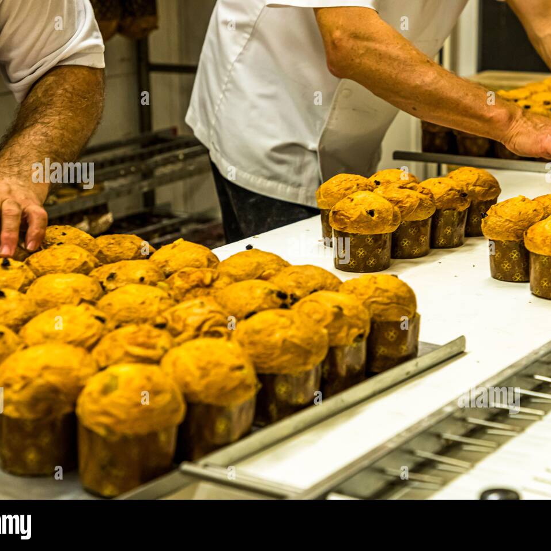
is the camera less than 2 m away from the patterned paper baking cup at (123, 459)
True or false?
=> true
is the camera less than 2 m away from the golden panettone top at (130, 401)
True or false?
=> true
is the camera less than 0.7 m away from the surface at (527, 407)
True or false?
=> false
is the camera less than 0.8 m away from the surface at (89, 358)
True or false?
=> false
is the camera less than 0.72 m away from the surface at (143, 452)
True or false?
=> false
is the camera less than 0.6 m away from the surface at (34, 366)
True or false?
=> false
